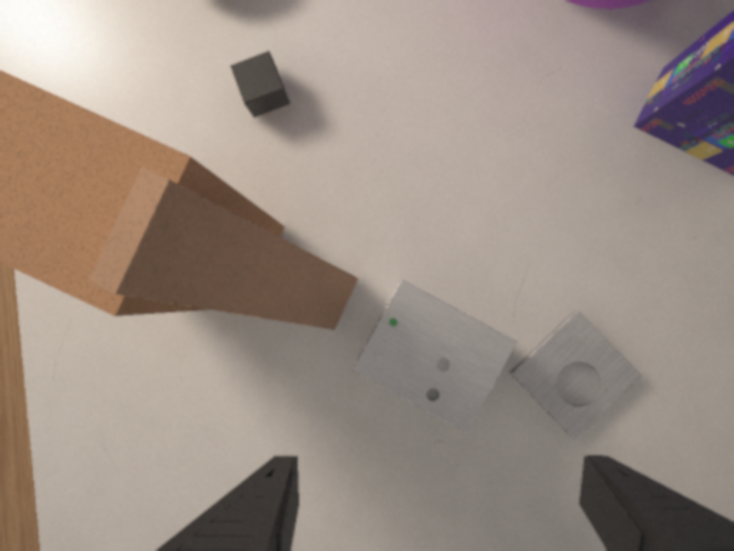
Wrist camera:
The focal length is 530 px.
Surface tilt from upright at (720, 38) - 0 deg
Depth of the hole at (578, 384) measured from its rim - 0.7cm
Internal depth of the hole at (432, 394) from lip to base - 1.0cm
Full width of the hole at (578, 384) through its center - 3.3cm
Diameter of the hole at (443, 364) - 0.9cm
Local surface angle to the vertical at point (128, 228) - 75 deg
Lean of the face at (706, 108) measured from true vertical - 0 deg
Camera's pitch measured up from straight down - 3 deg
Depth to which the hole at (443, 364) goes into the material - 0.4cm
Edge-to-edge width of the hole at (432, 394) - 0.9cm
